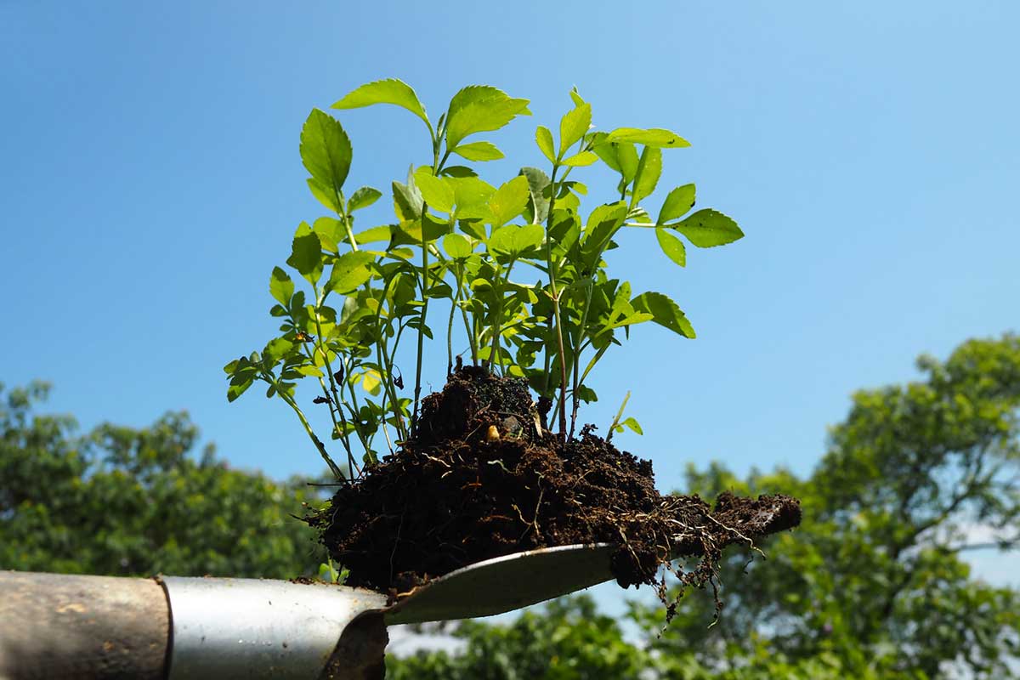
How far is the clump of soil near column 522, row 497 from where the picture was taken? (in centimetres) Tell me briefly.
Somewhere near 33.0cm.
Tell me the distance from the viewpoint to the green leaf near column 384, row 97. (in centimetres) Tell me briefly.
Estimated at 35.6cm.
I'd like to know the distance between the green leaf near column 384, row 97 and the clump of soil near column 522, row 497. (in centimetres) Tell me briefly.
The distance is about 13.9cm.
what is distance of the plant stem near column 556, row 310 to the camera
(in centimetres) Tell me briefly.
35.9cm, roughly.
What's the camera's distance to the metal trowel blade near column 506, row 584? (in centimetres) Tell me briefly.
Approximately 31.1cm.
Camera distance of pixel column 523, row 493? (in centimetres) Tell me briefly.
Approximately 33.0cm.
